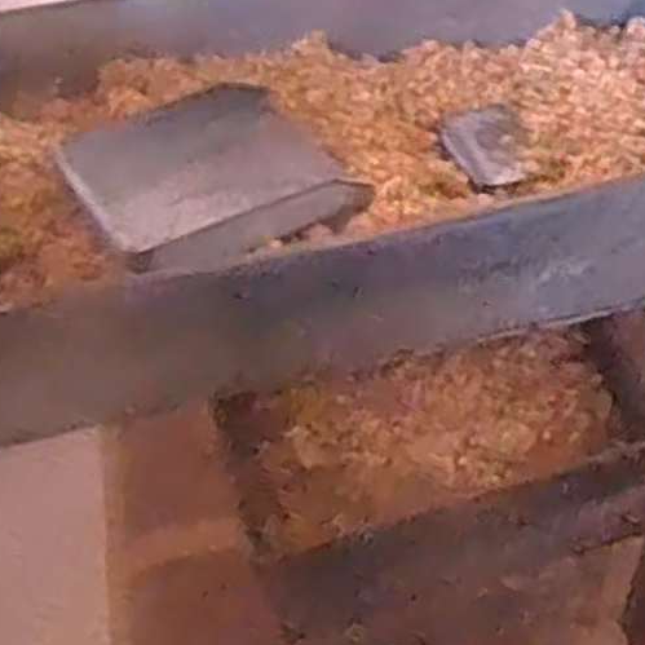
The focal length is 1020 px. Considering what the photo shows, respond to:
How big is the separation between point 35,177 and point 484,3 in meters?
0.70

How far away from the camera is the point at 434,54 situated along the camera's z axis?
4.372ft

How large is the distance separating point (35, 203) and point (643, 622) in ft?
3.04

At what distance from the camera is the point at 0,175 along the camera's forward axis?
111.8cm

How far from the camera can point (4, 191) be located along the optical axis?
3.552 ft

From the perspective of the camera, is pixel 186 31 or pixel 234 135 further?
pixel 186 31

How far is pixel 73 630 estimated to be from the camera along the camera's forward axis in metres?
1.69

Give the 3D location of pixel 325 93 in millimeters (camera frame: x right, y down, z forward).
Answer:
(3, -287, 1271)

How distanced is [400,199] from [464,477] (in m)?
0.30

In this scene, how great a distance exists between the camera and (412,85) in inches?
51.21

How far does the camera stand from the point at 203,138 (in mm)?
1196

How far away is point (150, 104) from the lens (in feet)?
4.07

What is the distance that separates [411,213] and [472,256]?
87mm

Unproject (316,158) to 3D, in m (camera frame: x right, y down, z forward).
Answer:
(-0.007, -0.187, 1.161)

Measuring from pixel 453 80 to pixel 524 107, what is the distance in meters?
0.11

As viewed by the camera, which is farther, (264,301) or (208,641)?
(208,641)

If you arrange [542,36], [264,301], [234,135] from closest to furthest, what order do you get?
[264,301]
[234,135]
[542,36]

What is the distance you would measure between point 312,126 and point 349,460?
0.39m

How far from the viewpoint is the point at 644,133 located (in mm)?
1137

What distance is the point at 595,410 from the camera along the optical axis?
44.30 inches

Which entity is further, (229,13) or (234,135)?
(229,13)

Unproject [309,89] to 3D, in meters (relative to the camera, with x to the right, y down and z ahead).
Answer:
(-0.016, -0.291, 1.270)

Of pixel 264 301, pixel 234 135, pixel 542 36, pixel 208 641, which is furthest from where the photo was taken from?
pixel 208 641
